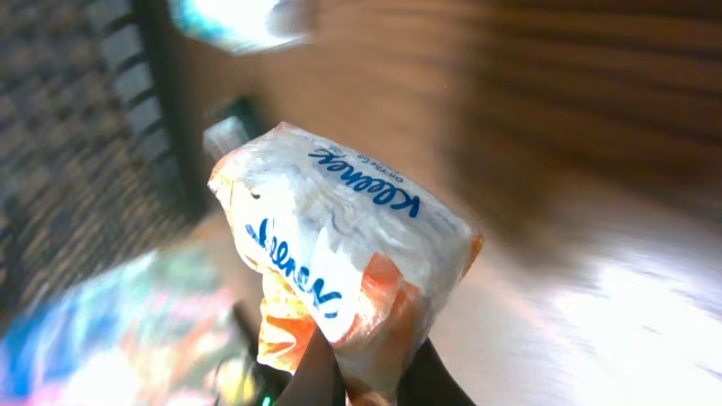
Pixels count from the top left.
[INFO] camera depth of the point at (342, 252): 2.8 inches.
[INFO] camera depth of the point at (459, 20): 4.0 inches.
[INFO] d(the point at (459, 20), the point at (658, 123)): 2.2 inches.
[INFO] further back: the point at (459, 367) or the point at (489, 109): The point at (459, 367).
[INFO] direct distance the point at (342, 252)–the point at (489, 109): 2.5 inches.
[INFO] the point at (658, 123) camera depth: 2.9 inches.
[INFO] the point at (254, 173) camera range: 3.6 inches.
[INFO] viewer distance to the point at (443, 287): 2.7 inches.
